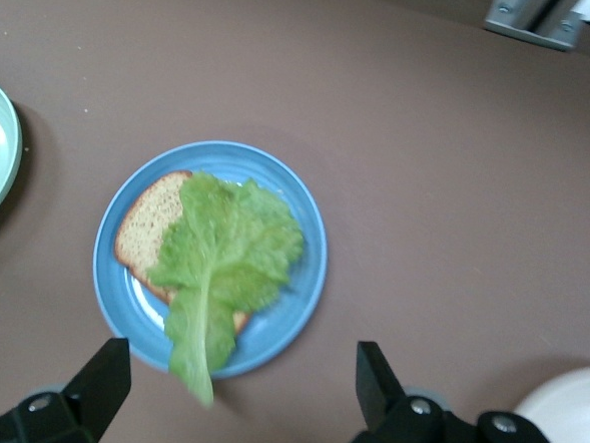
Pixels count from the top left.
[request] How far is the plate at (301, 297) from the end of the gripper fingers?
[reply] 6.2 inches.
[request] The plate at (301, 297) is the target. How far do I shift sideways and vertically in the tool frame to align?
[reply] Right 1.4 inches; down 1.2 inches.
